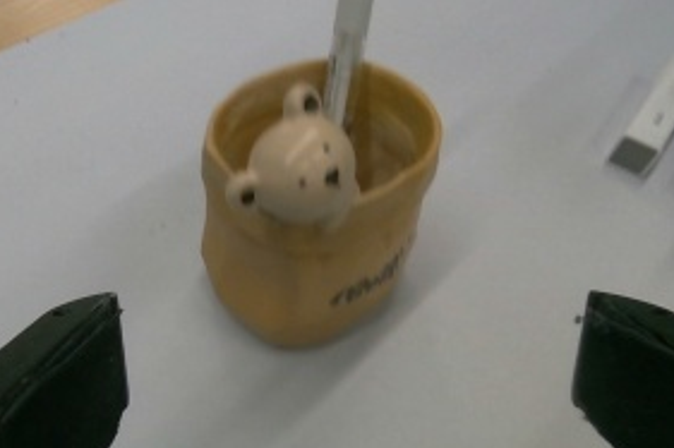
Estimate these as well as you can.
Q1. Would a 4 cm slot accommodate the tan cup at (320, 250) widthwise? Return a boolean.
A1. False

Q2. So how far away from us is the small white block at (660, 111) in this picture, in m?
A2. About 0.266 m from the camera.

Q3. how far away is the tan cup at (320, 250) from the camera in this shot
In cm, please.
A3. Approximately 15.7 cm.

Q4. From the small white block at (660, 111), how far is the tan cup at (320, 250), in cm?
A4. 22.6 cm or so.

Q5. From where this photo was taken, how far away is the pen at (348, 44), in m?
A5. Looks like 0.175 m.

